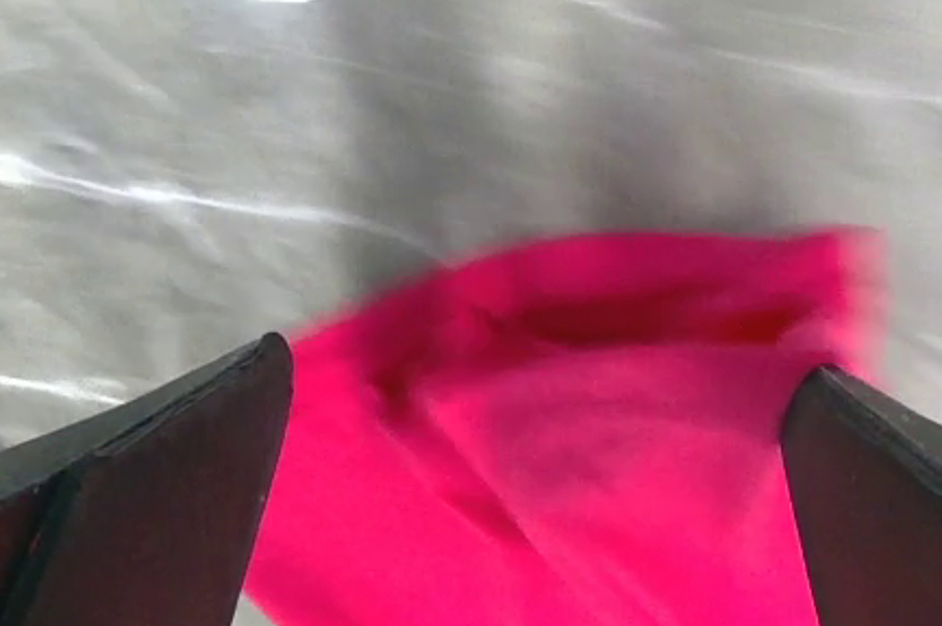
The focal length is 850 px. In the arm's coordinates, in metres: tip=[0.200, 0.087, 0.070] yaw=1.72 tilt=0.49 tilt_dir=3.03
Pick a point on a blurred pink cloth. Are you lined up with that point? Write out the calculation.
Blurred pink cloth: pixel (590, 479)
Spot straight below the gripper: (508, 235)
Gap right in the picture ≈ 0.020 m
Gap up in the picture ≈ -0.066 m
Picture right, in the arm's axes = (cos(yaw), sin(yaw)) = (cos(1.72), sin(1.72)) = (-0.149, 0.989)
Picture up, in the arm's axes = (-sin(yaw), cos(yaw)) = (-0.989, -0.149)
Move = gap right × picture right + gap up × picture up = 0.020 × (-0.149, 0.989) + (-0.066) × (-0.989, -0.149) = (0.062, 0.030) m
New position = tip + move = (0.200, 0.087) + (0.062, 0.030) = (0.262, 0.117) m
Length of the move = √(0.062² + 0.030²) = 0.069 m
Lined up (within 0.02 m)? 0.069 ≥ 0.02, so no
